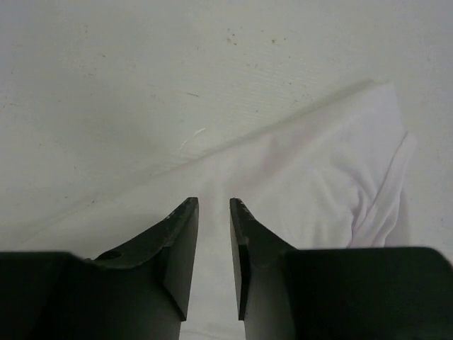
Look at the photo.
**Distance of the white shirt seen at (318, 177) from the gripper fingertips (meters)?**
0.139

